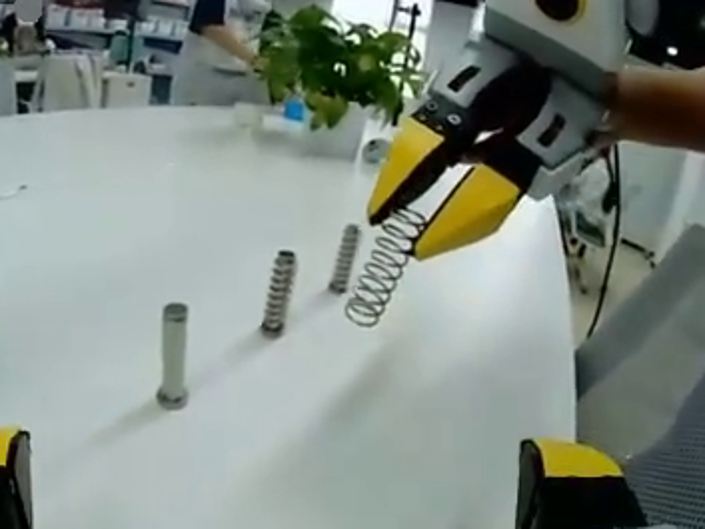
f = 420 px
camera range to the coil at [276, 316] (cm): 26.6
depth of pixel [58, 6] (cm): 318.2
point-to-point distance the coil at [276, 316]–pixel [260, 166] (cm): 47.6
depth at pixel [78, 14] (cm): 340.3
